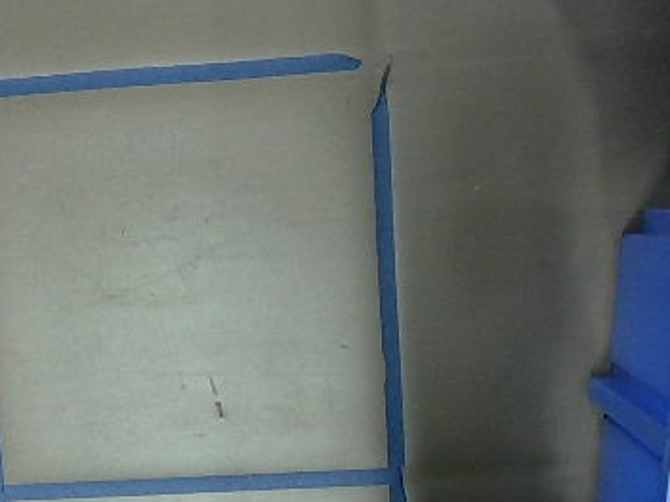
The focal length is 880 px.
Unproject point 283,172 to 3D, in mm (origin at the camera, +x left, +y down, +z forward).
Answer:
(29, -44, 500)

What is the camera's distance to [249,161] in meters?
0.50

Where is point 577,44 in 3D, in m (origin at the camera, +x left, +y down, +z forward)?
(-0.131, -0.112, 0.492)

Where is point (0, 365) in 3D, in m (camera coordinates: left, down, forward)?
(0.197, 0.067, 0.511)

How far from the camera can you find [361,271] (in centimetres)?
50.2

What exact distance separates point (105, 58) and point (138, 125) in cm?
4.1

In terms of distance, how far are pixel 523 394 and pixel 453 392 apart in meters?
0.04

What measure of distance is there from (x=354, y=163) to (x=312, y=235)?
0.05 metres

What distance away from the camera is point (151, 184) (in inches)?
19.78

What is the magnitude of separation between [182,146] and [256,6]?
0.287ft

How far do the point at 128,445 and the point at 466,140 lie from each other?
26.3 centimetres

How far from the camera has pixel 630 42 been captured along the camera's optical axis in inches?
19.33

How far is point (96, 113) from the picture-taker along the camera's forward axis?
1.643ft

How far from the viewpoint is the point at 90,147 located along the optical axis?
1.647 feet

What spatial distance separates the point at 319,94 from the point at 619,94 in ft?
0.54

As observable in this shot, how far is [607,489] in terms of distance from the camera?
48.8 centimetres

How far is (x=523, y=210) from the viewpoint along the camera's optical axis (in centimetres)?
49.8

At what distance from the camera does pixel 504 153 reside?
49.6cm
